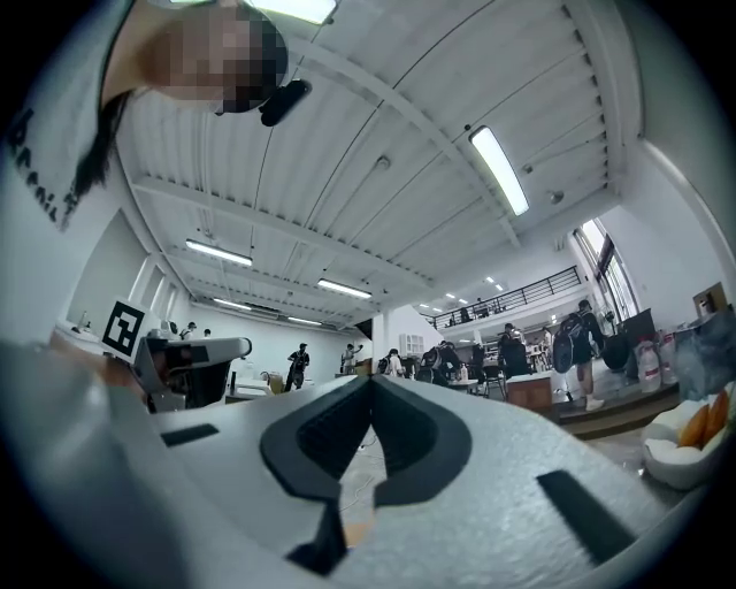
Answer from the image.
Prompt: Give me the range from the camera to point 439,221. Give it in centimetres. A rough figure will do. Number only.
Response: 221

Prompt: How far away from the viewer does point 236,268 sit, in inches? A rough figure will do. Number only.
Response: 124

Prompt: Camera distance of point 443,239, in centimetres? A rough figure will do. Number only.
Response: 255

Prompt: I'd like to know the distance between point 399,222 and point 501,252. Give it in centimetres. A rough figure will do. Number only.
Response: 192

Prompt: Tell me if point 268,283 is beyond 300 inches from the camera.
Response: No

